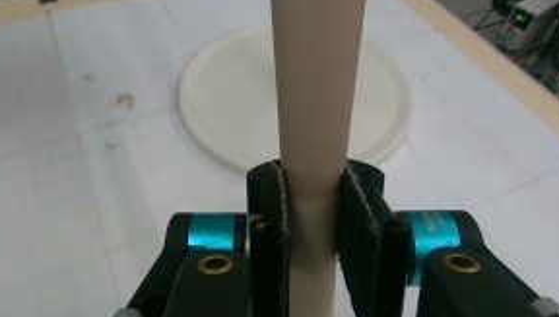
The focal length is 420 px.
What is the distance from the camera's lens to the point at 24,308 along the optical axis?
0.256 meters

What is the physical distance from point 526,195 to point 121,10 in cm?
44.4

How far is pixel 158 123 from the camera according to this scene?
36.6 cm

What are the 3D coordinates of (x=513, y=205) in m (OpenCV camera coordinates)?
(0.178, 0.036, 0.323)

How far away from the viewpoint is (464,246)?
72 mm

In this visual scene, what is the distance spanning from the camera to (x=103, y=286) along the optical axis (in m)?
0.268

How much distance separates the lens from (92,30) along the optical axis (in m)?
0.452

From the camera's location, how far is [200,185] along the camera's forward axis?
324 mm

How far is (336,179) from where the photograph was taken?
0.087 metres

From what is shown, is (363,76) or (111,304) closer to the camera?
(111,304)

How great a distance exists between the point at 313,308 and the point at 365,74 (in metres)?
0.329

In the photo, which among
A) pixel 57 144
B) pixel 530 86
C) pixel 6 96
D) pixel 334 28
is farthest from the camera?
pixel 530 86

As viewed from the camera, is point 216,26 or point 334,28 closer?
point 334,28

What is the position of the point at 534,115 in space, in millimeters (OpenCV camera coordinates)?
(231, -38, 389)

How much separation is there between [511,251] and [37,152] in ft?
1.215

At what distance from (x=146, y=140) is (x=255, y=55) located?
13.8 cm

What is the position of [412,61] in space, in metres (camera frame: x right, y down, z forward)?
(0.134, -0.098, 0.436)

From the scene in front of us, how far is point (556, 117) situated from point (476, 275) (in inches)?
15.69

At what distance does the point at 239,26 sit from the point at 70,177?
0.245 metres

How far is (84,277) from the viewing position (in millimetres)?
272

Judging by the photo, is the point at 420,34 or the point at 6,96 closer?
the point at 6,96

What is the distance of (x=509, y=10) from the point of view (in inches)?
69.16

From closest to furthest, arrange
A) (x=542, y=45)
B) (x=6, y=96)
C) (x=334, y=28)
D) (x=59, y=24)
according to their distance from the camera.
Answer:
(x=334, y=28) → (x=6, y=96) → (x=59, y=24) → (x=542, y=45)
